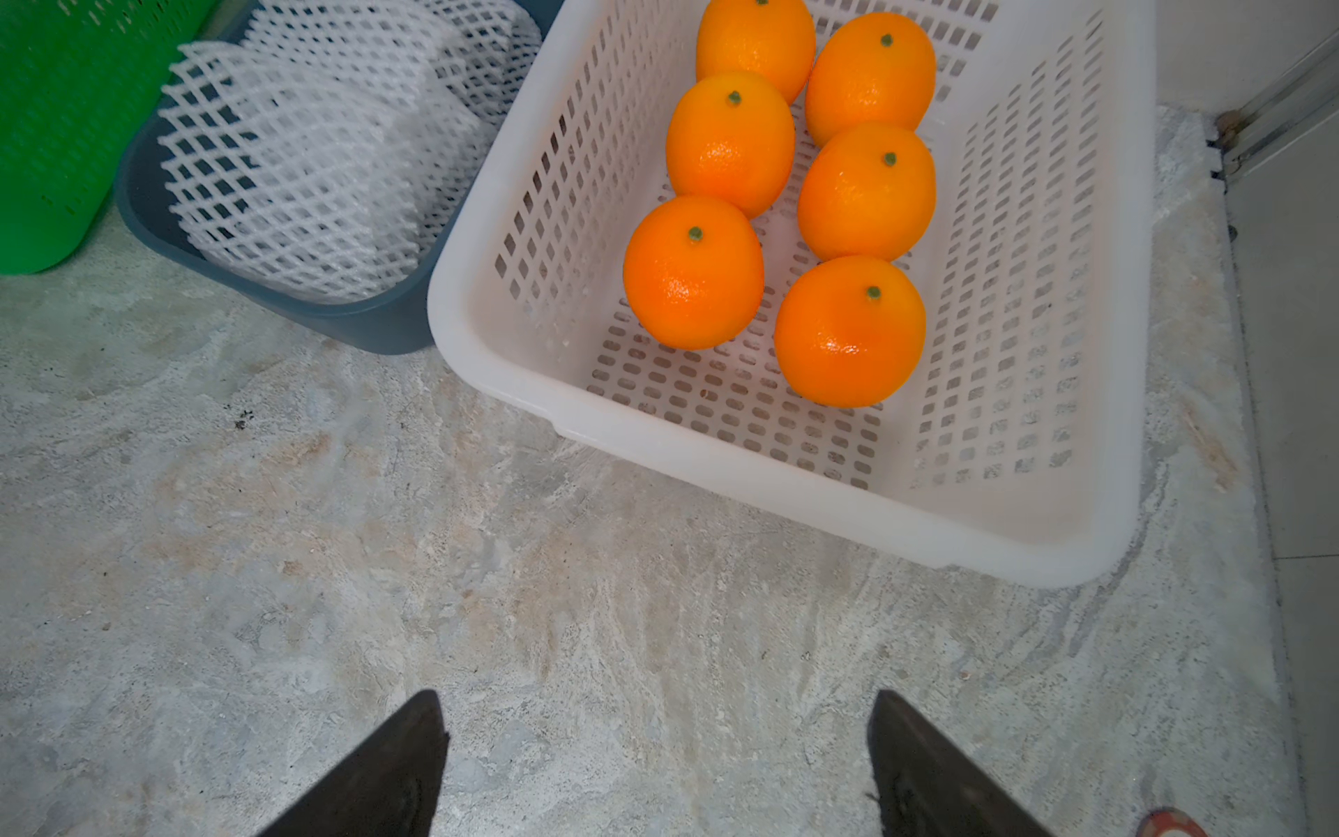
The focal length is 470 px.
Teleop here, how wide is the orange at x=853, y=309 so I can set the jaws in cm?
7.3 cm
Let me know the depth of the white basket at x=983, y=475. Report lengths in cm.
21.8 cm
